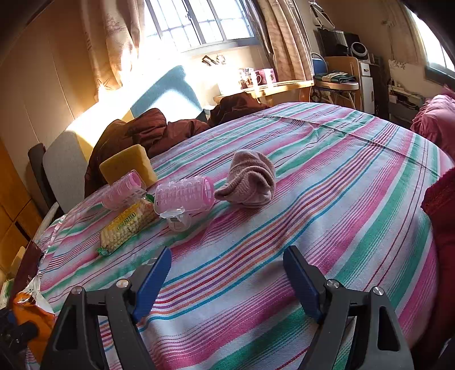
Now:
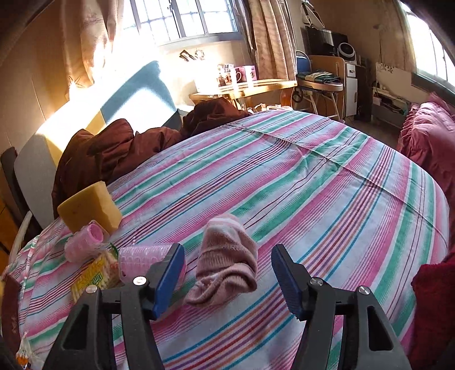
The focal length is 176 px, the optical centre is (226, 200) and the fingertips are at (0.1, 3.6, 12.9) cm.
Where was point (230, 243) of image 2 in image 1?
[252, 158]
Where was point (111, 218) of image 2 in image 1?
[149, 172]
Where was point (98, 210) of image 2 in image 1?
[138, 164]
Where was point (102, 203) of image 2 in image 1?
[143, 159]
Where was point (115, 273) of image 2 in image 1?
[148, 210]
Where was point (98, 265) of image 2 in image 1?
[133, 208]
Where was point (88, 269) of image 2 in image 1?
[120, 215]
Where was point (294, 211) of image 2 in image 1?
[306, 160]
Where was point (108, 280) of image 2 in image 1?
[141, 217]
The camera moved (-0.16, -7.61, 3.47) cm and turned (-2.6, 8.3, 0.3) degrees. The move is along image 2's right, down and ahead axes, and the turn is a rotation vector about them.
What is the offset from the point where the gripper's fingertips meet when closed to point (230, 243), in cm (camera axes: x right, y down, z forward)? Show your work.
In image 1: (252, 158)
Lens distortion: small
Without the rotation = (252, 158) rotated by (2.6, -8.3, -0.3) degrees = (226, 150)
Parallax in y = 150 - 243 = -93 px
Pixels from centre = 150 - 200 = -50 px
Depth = (focal length * move down - pixels from centre * move ahead) / parallax = (176 * (-7.61) - (-50) * 3.47) / (-93) = (-1339.36 - (-173.5)) / (-93) = -1165.86 / (-93) = 12.5 cm
Right of the camera = (x - centre x) * depth / focal length = (230 - 226) * 12.5 / 176 = 0.3 cm
Down from the camera = (y - centre y) * depth / focal length = (243 - 200) * 12.5 / 176 = 3.1 cm
From the fingertips = (right, down, depth) - fingertips = (0.3, 3.1, 12.5) - (0.1, 3.6, 12.9) = (0.2, -0.5, -0.4) cm
Between the fingers? yes
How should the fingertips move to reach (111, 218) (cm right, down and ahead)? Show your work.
In image 1: (149, 172)
Lens distortion: too large to triangulate
Depth by eye: about 19.4 cm
Right of the camera: about -15.3 cm
Down from the camera: about 2.4 cm
From the fingertips = (right, down, depth) - fingertips = (-15.3, 2.4, 19.4) - (0.1, 3.6, 12.9) = (-15.4, -1.2, 6.5) cm
Between the fingers? no
